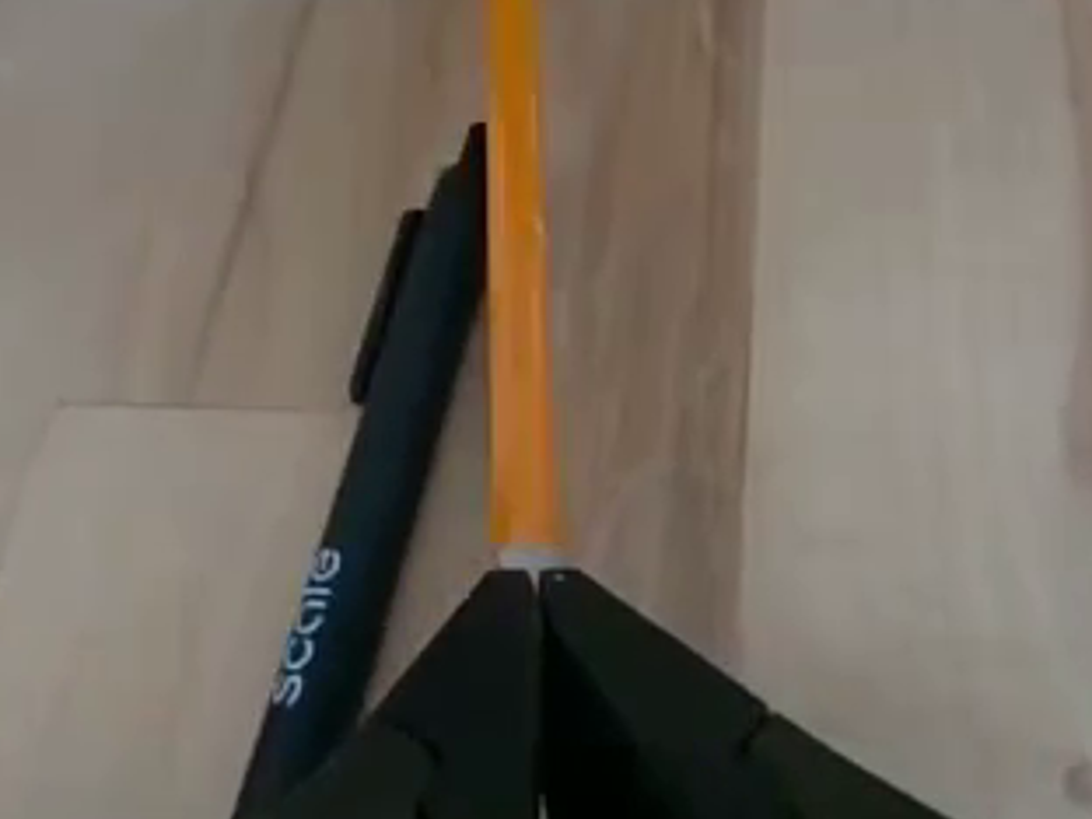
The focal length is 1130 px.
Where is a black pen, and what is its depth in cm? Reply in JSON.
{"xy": [369, 575], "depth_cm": 12.9}
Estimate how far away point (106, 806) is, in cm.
12.8
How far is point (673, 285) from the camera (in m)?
0.142
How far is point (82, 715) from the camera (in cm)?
13.4
